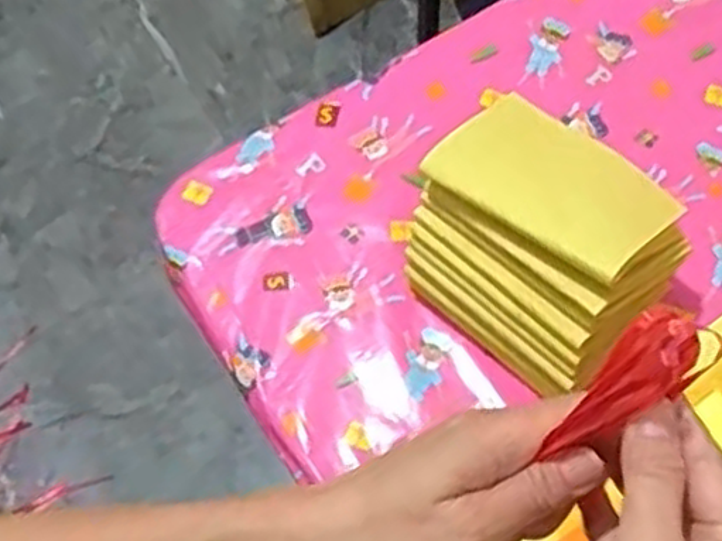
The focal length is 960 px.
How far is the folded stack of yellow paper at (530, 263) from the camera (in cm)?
68.7
